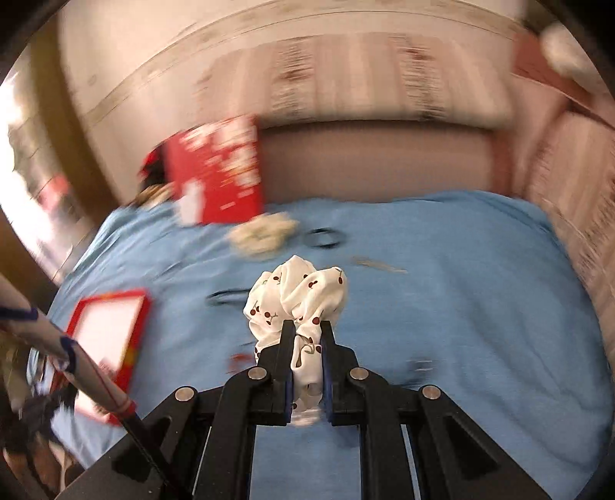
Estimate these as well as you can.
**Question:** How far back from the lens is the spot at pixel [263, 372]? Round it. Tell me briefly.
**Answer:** 0.08m, roughly.

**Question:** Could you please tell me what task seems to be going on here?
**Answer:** Picking up a scrunchie

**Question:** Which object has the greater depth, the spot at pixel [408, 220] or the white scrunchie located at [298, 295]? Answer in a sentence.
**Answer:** The farther one is the spot at pixel [408, 220].

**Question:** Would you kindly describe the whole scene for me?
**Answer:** A gripper is holding a white spotted scrunchie above a surface covered with blue fabric. A cream scrunchie, some dark loops and a few other small items lie around it, with a red-rimmed box or tray on the left and a red and white patterned item towards the back. Behind them is a padded back with striped fabric, and much of the picture is blurry.

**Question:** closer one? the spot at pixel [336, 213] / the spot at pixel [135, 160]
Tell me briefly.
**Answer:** The spot at pixel [336, 213], I think.

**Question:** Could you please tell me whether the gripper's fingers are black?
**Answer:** Yes, they are.

